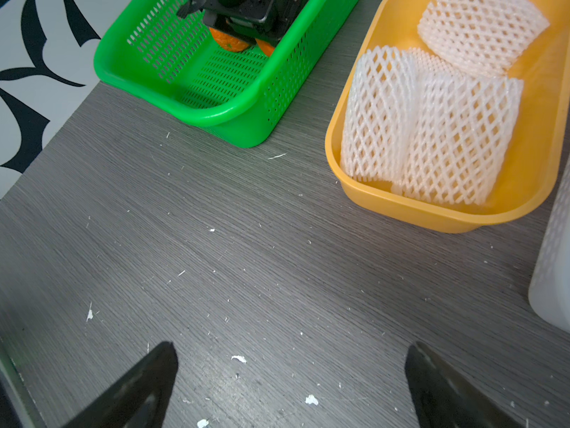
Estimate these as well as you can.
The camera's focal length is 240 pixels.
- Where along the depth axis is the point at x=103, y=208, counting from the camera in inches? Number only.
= 14.3
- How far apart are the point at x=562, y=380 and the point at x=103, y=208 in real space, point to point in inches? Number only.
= 20.6
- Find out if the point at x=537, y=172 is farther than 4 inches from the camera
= Yep
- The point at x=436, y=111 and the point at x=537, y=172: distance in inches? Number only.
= 3.1
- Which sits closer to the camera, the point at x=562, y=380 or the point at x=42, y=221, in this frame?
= point at x=562, y=380
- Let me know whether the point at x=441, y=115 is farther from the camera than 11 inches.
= Nope
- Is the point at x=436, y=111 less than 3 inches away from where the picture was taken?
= Nope
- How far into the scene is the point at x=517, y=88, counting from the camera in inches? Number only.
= 6.4
